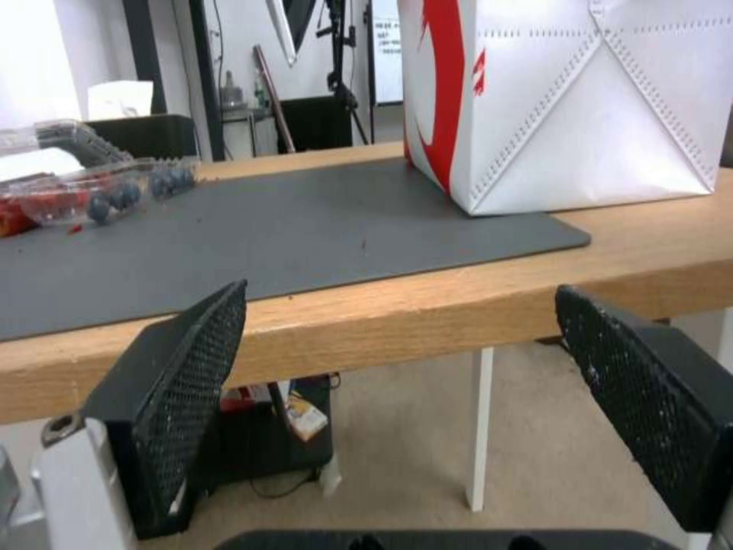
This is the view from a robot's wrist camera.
<question>Pick the nearer of the spot at pixel column 645, row 440 and the spot at pixel column 31, row 87. Format: JSON</question>
<answer>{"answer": "spot at pixel column 645, row 440"}</answer>
<question>What depth does the camera see the spot at pixel column 643, row 255 at (mm)? Format: JSON</question>
<answer>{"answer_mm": 197}</answer>
<question>Distance of the spot at pixel column 548, row 409 from the lens (mm)? Format: JSON</question>
<answer>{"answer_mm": 1311}</answer>
<question>Find the distance between the spot at pixel column 456, row 294 and the spot at pixel column 548, row 409. Measure in mm. Format: JSON</question>
<answer>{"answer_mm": 1329}</answer>
<question>What's the range from the camera to the spot at pixel column 381, row 277 (mm)? Format: JSON</question>
<answer>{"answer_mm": 203}</answer>
<question>distance camera the spot at pixel column 456, row 294
Measure in mm. Format: JSON</question>
<answer>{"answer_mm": 180}</answer>
<question>From where this photo was taken, how far away is the spot at pixel column 180, row 359 (mm)? Format: JSON</question>
<answer>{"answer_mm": 85}</answer>
<question>How far does the spot at pixel column 31, row 87 sit from the spot at pixel column 643, row 255 (mm)? Format: JSON</question>
<answer>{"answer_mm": 947}</answer>
